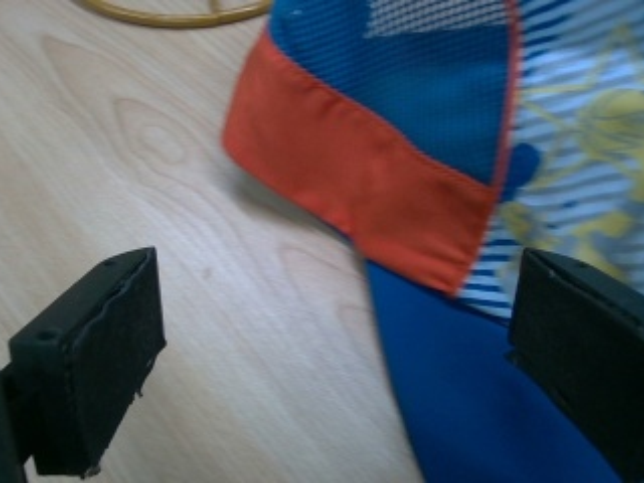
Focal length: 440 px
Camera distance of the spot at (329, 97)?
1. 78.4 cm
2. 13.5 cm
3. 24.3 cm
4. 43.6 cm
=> 2.
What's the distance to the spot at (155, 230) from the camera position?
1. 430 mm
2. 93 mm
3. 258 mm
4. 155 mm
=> 4.
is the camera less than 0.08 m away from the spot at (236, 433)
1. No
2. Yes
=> 1.
